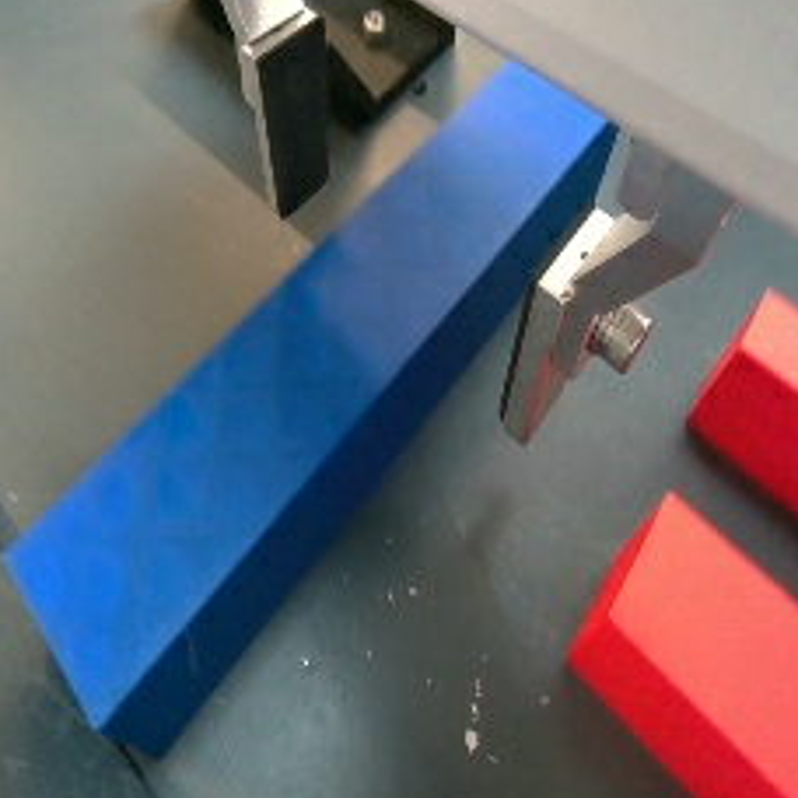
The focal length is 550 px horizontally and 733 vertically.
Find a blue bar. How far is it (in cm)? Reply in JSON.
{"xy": [152, 575], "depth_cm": 11.2}
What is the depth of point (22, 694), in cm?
12.4
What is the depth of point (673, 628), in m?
0.115
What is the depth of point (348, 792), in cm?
12.8
